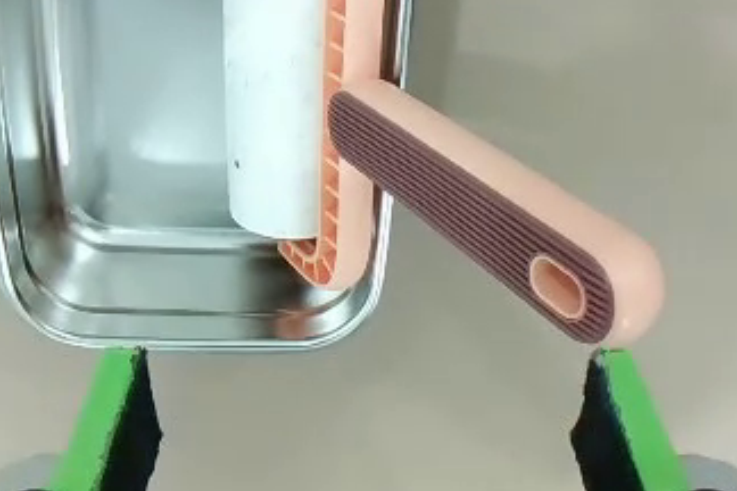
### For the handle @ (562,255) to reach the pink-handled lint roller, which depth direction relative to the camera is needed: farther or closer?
farther

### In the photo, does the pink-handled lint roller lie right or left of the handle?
left

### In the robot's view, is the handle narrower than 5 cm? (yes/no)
yes

